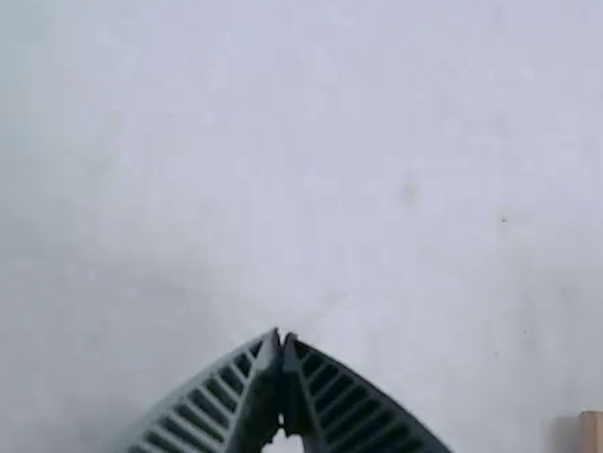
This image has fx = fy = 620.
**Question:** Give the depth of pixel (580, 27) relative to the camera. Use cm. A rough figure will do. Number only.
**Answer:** 19

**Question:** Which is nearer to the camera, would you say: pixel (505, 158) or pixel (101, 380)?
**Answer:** pixel (101, 380)

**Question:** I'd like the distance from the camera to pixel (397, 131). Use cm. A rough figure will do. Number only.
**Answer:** 17

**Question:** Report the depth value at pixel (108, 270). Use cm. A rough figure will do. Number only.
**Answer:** 16

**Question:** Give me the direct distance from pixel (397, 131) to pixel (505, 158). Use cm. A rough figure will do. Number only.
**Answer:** 3

